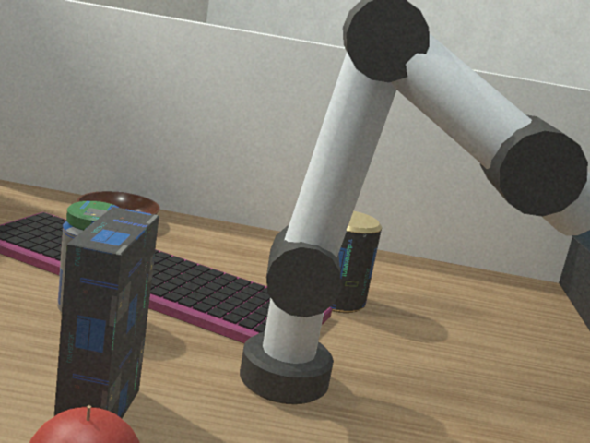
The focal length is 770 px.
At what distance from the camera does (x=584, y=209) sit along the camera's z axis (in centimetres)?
61.7

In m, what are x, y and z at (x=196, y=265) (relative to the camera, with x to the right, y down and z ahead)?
(-0.123, 0.055, 0.954)

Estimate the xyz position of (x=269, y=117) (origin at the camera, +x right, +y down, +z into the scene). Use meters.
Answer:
(-0.037, -0.153, 1.125)

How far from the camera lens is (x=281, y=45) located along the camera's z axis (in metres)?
1.093

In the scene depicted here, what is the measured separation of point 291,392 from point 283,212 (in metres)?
0.494

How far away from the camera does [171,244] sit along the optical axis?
104.9cm

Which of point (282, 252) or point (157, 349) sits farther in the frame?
point (157, 349)

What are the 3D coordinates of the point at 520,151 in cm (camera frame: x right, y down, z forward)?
(17.0, -5.2, 57.9)

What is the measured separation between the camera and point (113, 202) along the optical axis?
3.729 ft

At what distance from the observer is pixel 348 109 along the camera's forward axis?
0.643m

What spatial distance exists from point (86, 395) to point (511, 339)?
1.807ft

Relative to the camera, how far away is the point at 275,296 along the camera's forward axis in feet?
2.238

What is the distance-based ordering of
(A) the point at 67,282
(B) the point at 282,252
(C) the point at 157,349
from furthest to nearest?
(C) the point at 157,349, (B) the point at 282,252, (A) the point at 67,282

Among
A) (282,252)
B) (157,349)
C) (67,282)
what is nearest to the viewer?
(67,282)

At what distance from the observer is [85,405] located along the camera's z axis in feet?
1.923

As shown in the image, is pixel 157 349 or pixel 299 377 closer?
pixel 299 377

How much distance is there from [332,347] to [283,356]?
0.440 feet

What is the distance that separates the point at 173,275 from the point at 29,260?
17.3cm

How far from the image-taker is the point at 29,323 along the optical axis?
77.4 cm

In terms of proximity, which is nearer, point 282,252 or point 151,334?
point 282,252

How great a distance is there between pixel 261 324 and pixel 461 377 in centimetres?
22.1

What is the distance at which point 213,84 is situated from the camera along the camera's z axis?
1.118 meters

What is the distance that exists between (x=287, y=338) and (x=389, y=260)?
45.2 cm
